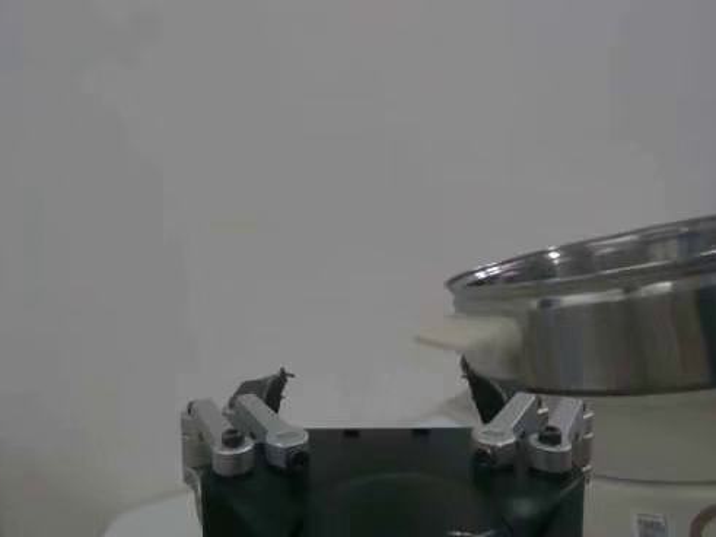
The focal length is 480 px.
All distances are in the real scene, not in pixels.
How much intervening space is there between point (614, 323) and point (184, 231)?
53.8 cm

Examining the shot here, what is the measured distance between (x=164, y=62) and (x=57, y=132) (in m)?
0.163

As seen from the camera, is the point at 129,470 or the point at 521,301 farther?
the point at 129,470

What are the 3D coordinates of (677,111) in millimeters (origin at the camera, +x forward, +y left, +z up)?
(767, -511, 250)

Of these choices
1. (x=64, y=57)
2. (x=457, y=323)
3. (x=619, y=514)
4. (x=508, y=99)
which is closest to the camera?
(x=619, y=514)

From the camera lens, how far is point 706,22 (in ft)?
2.521

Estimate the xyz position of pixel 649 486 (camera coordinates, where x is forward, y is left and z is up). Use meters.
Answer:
(0.284, -0.174, -0.130)

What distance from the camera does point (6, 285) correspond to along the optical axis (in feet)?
2.029

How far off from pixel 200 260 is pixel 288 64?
0.290 metres

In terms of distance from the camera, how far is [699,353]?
0.857 ft

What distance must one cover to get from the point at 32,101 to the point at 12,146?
2.48 inches

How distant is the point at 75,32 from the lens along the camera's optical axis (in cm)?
59.7

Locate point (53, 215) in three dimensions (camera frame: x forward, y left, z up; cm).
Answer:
(61.8, 39.9, 6.9)

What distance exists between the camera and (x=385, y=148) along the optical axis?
680 millimetres

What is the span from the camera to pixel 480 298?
0.348 meters

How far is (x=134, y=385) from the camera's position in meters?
0.657

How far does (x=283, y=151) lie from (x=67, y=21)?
309 millimetres

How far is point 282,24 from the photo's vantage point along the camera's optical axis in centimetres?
63.8

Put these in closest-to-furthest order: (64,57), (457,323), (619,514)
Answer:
(619,514)
(457,323)
(64,57)

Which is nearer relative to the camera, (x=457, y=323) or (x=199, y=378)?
(x=457, y=323)

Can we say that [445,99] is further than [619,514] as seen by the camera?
Yes

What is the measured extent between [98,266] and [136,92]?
0.233 metres

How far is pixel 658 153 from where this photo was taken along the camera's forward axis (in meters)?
0.765
